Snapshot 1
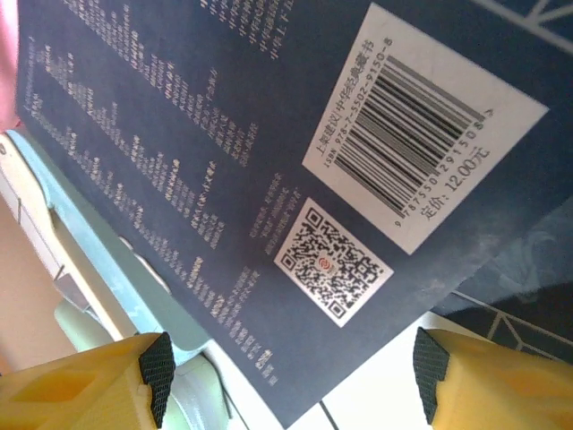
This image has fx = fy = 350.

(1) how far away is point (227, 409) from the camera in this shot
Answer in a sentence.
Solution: The photo places point (227, 409) at a depth of 241 millimetres.
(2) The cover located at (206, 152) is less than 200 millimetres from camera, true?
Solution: yes
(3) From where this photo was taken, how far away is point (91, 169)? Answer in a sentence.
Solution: In this image, the depth of point (91, 169) is roughly 154 millimetres.
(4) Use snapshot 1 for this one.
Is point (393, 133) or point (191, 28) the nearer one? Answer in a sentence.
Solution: When point (393, 133) and point (191, 28) are compared by distance to the camera, the closer is point (393, 133).
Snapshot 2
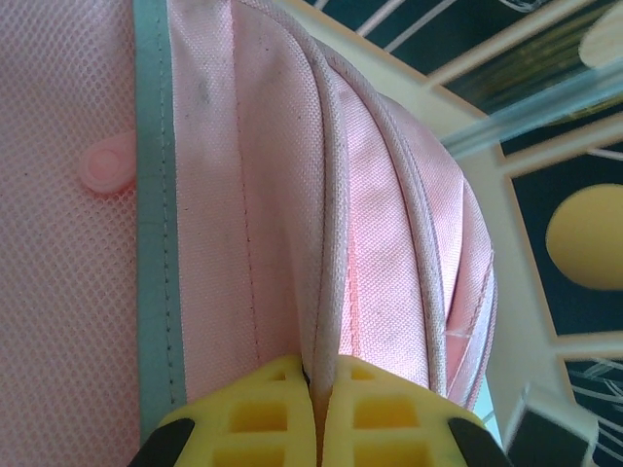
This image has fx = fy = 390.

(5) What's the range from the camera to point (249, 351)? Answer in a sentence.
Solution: The camera is separated from point (249, 351) by 99 millimetres.
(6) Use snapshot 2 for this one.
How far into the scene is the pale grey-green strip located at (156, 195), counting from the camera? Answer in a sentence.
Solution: The range from the camera to the pale grey-green strip located at (156, 195) is 103 millimetres.
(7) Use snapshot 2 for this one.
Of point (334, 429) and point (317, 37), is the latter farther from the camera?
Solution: yes
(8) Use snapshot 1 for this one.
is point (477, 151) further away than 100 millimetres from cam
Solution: no
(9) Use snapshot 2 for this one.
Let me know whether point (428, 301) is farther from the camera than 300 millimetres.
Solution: no
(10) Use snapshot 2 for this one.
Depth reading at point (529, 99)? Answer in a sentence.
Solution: The depth at point (529, 99) is 696 millimetres.
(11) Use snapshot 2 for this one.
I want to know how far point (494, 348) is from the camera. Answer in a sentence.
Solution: The camera is separated from point (494, 348) by 758 millimetres.
